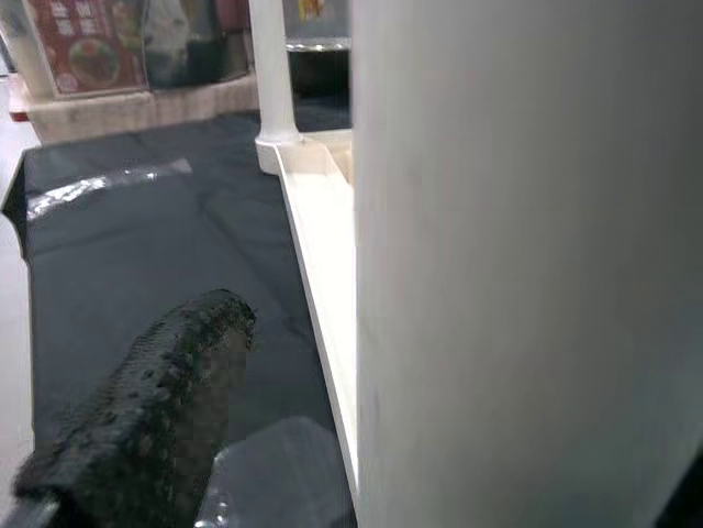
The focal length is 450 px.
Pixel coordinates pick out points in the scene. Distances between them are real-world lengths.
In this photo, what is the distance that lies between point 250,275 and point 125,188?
24.4cm

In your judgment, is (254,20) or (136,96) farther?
(136,96)

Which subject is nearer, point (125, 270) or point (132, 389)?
point (132, 389)

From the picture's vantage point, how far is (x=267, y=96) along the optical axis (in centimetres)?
47.6

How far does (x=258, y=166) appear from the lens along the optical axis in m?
0.529

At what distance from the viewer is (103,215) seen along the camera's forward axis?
1.428ft

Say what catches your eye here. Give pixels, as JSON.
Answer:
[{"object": "leg", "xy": [526, 264]}]

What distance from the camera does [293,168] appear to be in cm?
47.9

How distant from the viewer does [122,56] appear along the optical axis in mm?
850

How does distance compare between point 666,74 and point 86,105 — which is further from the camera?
point 86,105

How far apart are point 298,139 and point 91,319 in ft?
0.922

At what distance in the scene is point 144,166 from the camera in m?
0.537

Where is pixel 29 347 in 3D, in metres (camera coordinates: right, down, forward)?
(-0.207, 0.051, 0.284)

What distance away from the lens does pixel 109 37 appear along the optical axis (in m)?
0.830

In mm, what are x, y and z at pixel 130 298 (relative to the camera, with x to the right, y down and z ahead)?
(-161, 23, 321)

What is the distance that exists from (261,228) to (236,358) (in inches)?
12.72

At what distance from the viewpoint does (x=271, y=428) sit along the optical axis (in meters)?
0.224
